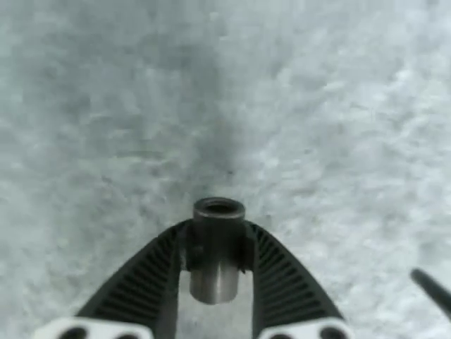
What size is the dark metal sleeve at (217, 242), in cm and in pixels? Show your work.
Physical span ≈ 3.8 cm
Endpoints: (215, 304), (219, 197)
Span in pixels = √((219 - 215)² + (304 - 197)²) = 107 px
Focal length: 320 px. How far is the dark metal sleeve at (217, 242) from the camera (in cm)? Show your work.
Distance from the camera = focal length · physical span / span in pixels = 320 · 3.8 / 107 = 11.4 cm
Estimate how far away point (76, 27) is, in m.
0.13
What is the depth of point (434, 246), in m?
0.14
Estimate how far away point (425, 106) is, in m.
0.13
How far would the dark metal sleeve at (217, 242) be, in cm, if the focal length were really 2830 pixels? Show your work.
Distance from the camera = focal length · physical span / span in pixels = 2830 · 3.8 / 107 = 100.5 cm
